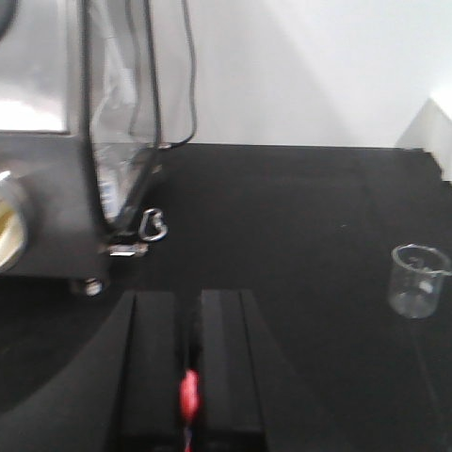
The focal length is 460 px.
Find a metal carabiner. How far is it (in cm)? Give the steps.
Pixel: (156, 216)
Edges: (140, 225), (165, 225)
Span in pixels = 165 − 140 = 25 px
Real span ≈ 4.1 cm
Depth = focal length × real span / span in pixels = 460 × 4.1 / 25 = 75.4 cm
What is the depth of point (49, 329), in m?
0.58
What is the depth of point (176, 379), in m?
0.09
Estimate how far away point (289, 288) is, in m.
0.62
